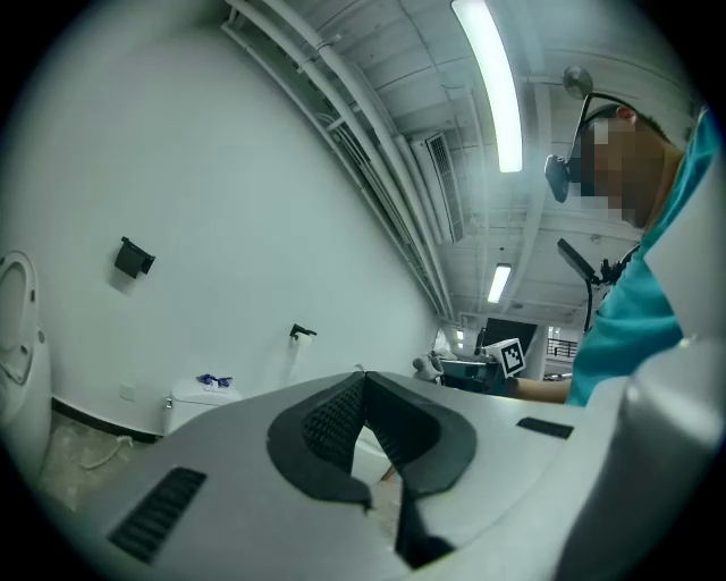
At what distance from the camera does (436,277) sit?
2741 millimetres

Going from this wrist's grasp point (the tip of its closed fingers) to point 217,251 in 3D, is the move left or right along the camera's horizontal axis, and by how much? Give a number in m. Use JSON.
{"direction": "left", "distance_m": 0.817}

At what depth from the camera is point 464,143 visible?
3.612 ft

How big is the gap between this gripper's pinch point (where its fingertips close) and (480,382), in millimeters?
300

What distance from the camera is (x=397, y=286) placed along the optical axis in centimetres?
242.8

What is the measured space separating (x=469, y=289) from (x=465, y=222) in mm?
1865

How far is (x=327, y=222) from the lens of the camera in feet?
4.466

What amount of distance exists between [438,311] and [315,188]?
3860 millimetres

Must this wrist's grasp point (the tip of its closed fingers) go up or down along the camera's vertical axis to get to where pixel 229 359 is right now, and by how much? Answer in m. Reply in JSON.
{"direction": "down", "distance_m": 0.378}

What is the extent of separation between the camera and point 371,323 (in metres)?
2.016

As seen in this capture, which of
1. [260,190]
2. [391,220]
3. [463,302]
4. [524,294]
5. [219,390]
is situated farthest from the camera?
[463,302]

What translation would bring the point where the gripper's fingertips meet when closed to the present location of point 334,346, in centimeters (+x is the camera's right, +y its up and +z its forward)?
(-29.5, -49.4, 145.3)

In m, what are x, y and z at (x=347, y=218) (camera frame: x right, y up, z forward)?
(-0.157, 0.660, 1.542)

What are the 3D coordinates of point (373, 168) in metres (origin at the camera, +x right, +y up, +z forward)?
(0.086, 1.111, 1.399)

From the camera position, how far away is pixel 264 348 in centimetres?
104.2

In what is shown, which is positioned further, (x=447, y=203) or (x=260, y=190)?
(x=447, y=203)

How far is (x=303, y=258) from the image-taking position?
4.036 feet

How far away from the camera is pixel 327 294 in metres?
1.449

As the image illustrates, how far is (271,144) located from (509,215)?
2355 millimetres

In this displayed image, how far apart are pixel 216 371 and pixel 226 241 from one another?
30.39 inches

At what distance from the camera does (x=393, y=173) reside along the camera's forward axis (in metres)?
1.367

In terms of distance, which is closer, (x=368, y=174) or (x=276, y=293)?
(x=276, y=293)

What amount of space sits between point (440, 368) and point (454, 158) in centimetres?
181.2

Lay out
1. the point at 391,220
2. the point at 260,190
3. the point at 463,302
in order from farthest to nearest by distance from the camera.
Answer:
the point at 463,302 → the point at 391,220 → the point at 260,190

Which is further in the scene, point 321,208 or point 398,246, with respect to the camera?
point 398,246

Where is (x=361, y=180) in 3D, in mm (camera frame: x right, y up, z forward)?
(-31, 1033, 1491)

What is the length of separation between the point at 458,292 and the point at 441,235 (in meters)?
2.088
